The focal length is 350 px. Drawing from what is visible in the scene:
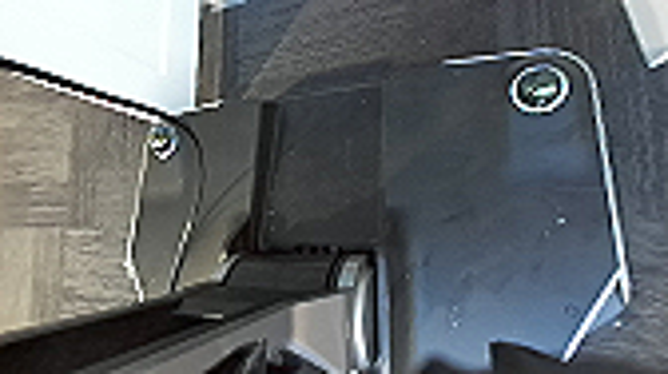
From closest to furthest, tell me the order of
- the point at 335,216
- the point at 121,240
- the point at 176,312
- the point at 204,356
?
the point at 204,356 → the point at 176,312 → the point at 335,216 → the point at 121,240

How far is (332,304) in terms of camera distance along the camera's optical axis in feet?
1.003

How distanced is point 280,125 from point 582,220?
42.1cm

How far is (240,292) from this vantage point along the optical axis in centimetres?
33.7

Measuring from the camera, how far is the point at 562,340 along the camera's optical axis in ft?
1.118

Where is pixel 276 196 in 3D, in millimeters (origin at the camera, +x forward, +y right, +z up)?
(527, -73, -10)

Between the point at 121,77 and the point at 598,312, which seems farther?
the point at 121,77

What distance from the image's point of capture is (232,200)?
51.9cm

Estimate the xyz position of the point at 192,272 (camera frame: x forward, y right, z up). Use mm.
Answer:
(519, -197, -123)

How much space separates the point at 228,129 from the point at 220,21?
0.520m

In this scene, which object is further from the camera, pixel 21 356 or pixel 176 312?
pixel 176 312

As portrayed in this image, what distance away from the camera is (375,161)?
485 mm

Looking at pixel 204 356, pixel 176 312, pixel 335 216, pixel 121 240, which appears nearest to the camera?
pixel 204 356

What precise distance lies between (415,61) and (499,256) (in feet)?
1.588

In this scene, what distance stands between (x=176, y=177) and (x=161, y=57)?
0.325m

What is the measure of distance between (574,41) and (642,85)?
0.428 feet

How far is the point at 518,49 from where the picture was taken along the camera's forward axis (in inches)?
25.68

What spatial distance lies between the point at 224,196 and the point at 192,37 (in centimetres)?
49.8

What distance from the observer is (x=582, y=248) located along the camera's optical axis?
1.149 feet

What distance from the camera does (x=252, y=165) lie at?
521 mm

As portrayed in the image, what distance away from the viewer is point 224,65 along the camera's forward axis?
0.901m

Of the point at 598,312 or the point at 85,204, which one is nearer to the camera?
the point at 598,312

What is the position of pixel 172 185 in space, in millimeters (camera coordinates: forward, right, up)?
(568, -248, 9)
